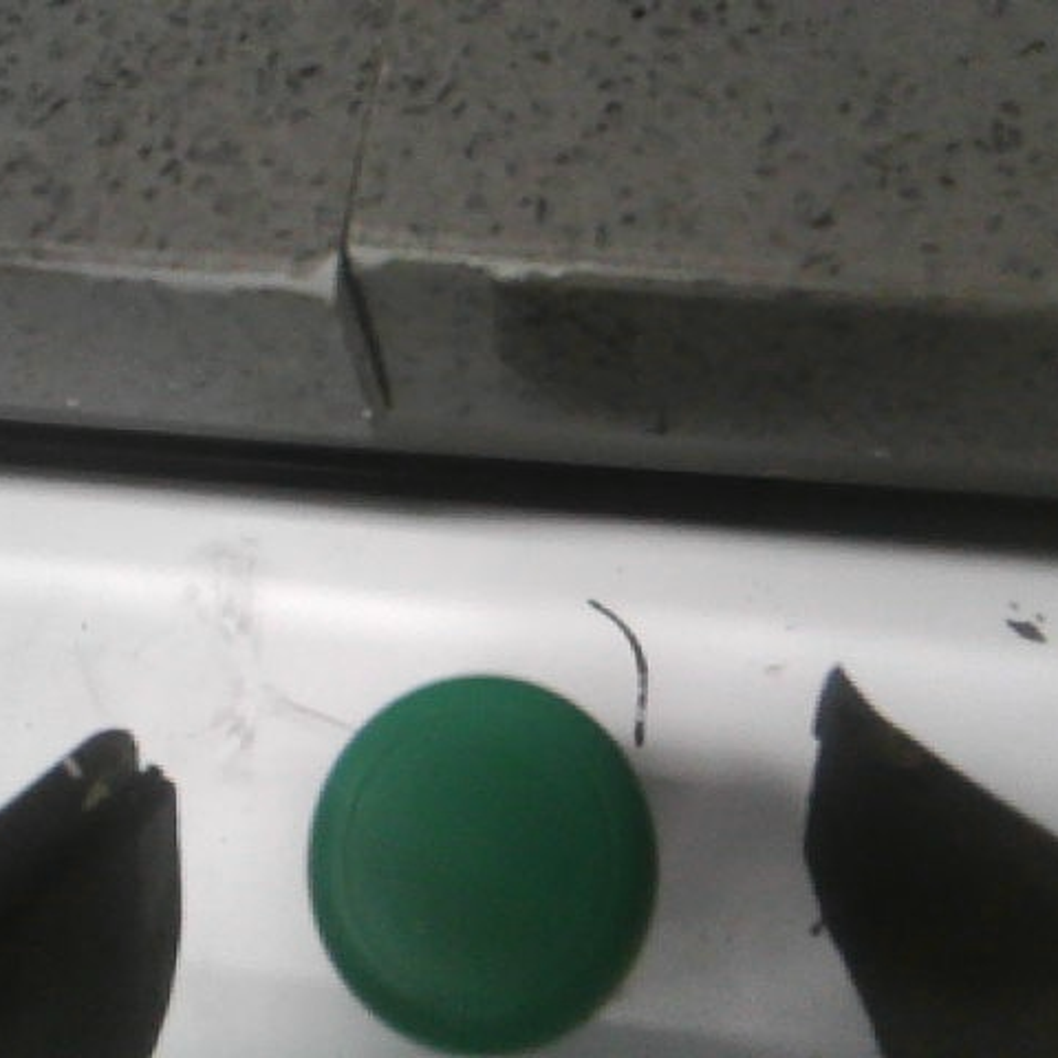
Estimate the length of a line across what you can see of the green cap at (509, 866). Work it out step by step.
Real size ≈ 3.8 cm
Endpoints: (309, 866), (657, 866)
Size in the image = 657 - 309 = 348 px
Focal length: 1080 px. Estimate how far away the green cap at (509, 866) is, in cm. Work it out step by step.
Depth = focal length · real size / size in the image = 1080 · 3.8 / 348 = 11.8 cm
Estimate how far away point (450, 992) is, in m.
0.112
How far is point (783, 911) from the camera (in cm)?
18.3
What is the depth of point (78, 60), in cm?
14.0
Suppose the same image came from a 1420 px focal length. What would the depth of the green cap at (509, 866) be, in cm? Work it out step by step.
Depth = focal length · real size / size in the image = 1420 · 3.8 / 348 = 15.5 cm
